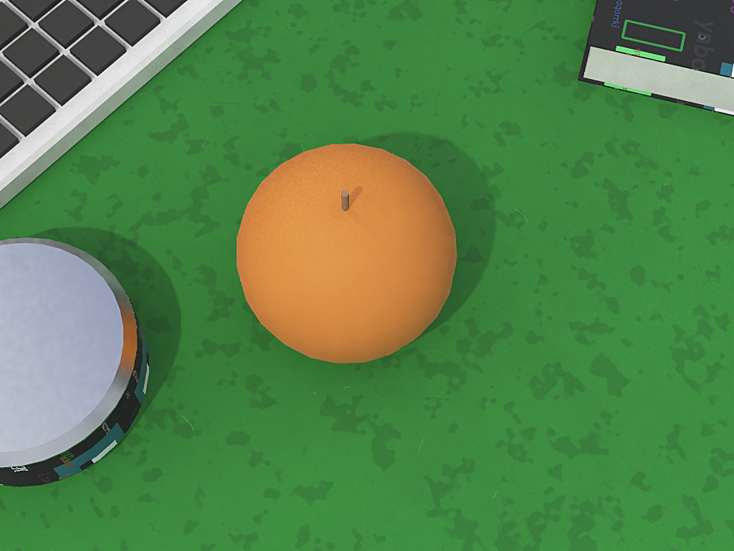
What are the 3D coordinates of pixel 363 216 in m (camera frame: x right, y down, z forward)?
(-0.001, -0.019, 0.401)

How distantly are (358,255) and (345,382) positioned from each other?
73mm

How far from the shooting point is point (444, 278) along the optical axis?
41.7 centimetres

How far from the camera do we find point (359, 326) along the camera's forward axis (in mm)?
405

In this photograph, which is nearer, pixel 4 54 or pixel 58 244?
pixel 58 244

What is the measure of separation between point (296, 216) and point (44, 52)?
15.5 cm

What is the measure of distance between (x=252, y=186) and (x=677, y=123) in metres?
0.175

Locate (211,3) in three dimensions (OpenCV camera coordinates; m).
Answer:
(-0.064, -0.112, 0.505)

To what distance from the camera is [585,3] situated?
52.2cm

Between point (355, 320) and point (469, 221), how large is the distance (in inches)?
3.76

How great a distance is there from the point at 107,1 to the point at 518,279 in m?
0.203

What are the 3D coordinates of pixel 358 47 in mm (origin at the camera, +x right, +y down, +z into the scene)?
(-3, -95, 513)

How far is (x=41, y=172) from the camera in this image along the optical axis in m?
0.485

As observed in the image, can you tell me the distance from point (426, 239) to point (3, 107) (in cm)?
18.6

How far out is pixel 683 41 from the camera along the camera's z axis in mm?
483

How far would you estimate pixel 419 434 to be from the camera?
445mm

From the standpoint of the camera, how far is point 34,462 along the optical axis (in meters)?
0.409

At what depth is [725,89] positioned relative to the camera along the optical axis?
488 mm

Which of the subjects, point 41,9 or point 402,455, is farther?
point 41,9

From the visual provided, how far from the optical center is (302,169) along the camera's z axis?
414 mm
